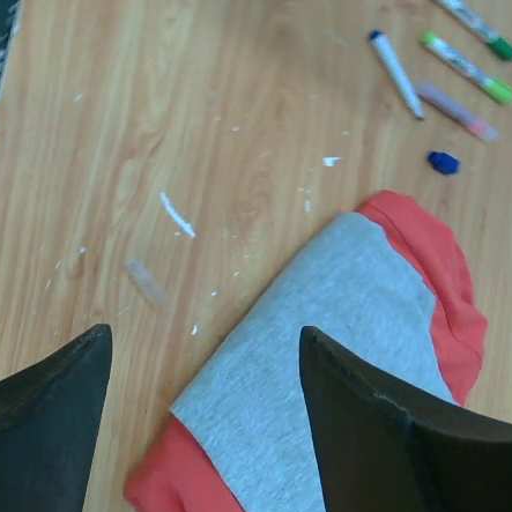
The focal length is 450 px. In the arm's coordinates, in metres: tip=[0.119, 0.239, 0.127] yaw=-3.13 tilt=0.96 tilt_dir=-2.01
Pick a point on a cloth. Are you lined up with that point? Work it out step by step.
Cloth: pixel (177, 490)
Going straight down, the gripper lands at: (85, 303)
Error right in the picture ≈ 0.041 m
Error up in the picture ≈ -0.103 m
Picture right, in the arm's axes = (cos(yaw), sin(yaw)) = (cos(-3.13), sin(-3.13)) = (-1.000, -0.012)
Picture up, in the arm's axes = (-sin(yaw), cos(yaw)) = (0.012, -1.000)
Move = error right × picture right + error up × picture up = 0.041 × (-1.000, -0.012) + (-0.103) × (0.012, -1.000) = (-0.042, 0.103) m
Goal = tip + move = (0.119, 0.239) + (-0.042, 0.103) = (0.077, 0.342) m
Distance to move = √((-0.042)² + 0.103²) = 0.111 m
Lined up (within 0.02 m)? 0.111 ≥ 0.02, so no
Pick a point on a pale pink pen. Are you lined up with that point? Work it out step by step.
Pale pink pen: pixel (428, 91)
Going straight down, the gripper lands at: (85, 303)
Error right in the picture ≈ 0.293 m
Error up in the picture ≈ 0.170 m
Picture right, in the arm's axes = (cos(yaw), sin(yaw)) = (cos(-3.13), sin(-3.13)) = (-1.000, -0.012)
Picture up, in the arm's axes = (-sin(yaw), cos(yaw)) = (0.012, -1.000)
Move = error right × picture right + error up × picture up = 0.293 × (-1.000, -0.012) + 0.170 × (0.012, -1.000) = (-0.291, -0.174) m
Goal = tip + move = (0.119, 0.239) + (-0.291, -0.174) = (-0.172, 0.065) m
Distance to move = √((-0.291)² + (-0.174)²) = 0.339 m
Lined up (within 0.02 m)? 0.339 ≥ 0.02, so no
